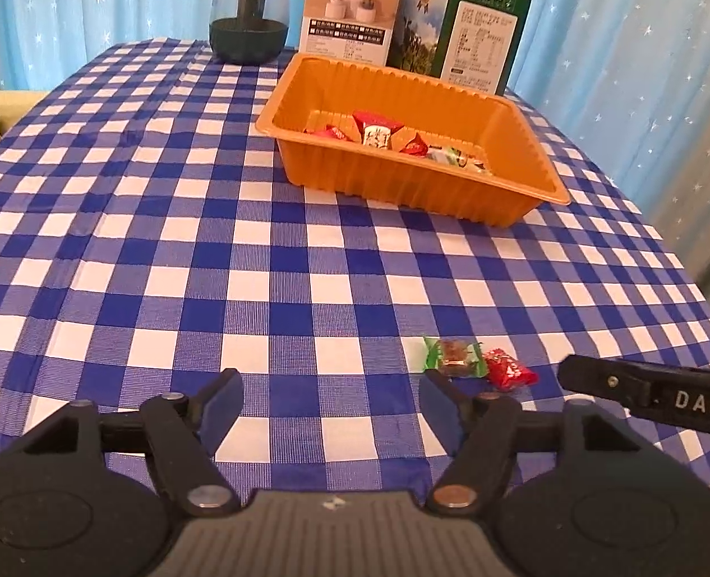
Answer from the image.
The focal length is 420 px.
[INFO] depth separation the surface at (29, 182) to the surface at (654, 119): 47.5 cm
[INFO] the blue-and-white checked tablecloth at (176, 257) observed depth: 27.8 cm
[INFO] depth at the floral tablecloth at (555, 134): Can't see any floral tablecloth
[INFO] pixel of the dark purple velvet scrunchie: Dark purple velvet scrunchie not found
